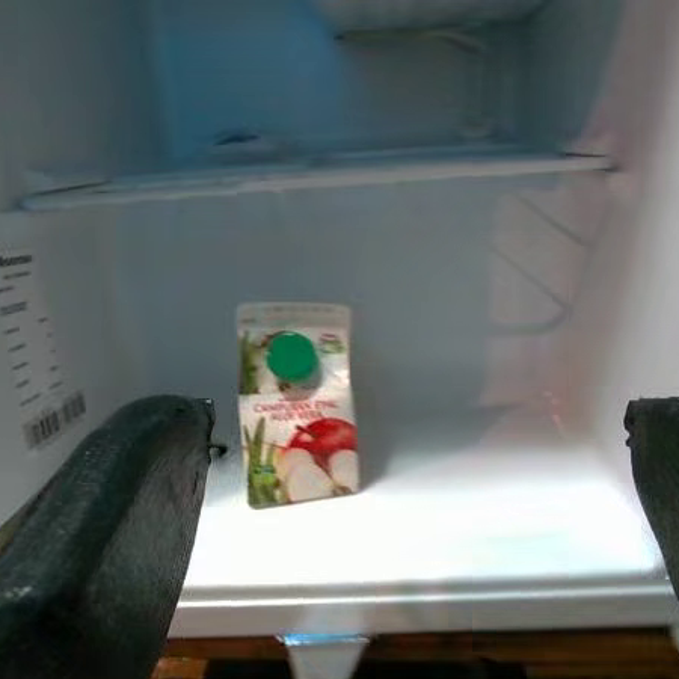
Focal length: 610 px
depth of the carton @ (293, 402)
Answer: 35.8 cm
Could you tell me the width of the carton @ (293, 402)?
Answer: 6.9 cm
